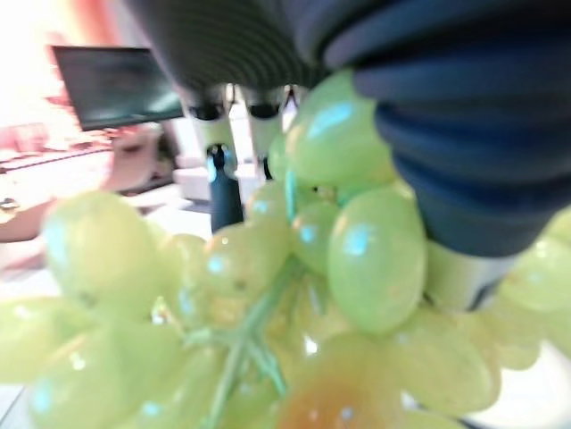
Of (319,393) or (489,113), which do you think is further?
(319,393)

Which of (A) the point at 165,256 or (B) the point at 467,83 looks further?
(A) the point at 165,256

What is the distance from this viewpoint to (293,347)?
0.293 feet

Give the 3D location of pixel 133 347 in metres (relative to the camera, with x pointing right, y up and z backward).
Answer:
(-0.042, -0.031, -0.074)

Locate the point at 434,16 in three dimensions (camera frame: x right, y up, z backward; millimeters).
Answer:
(22, 32, -41)

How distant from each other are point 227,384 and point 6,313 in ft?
0.194

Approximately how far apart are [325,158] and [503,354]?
80 mm

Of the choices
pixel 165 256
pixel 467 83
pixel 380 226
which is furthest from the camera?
pixel 165 256

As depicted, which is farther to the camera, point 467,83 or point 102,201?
point 102,201

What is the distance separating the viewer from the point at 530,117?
42 mm

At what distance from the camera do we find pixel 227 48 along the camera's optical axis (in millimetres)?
73

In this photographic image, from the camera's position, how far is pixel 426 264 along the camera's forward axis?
0.065 meters

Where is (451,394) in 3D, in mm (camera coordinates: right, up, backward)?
(42, -43, -72)

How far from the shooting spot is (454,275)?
2.48 inches

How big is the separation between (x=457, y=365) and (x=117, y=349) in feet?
0.288

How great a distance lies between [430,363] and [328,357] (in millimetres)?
26

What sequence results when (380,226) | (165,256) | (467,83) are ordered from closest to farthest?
(467,83), (380,226), (165,256)

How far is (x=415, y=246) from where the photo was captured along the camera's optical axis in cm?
6.2

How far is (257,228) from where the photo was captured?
86mm

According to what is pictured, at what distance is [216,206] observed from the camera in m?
0.126

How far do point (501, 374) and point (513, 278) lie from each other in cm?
2.7

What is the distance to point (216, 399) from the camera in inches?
3.10

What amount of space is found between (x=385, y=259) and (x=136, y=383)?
2.80 inches
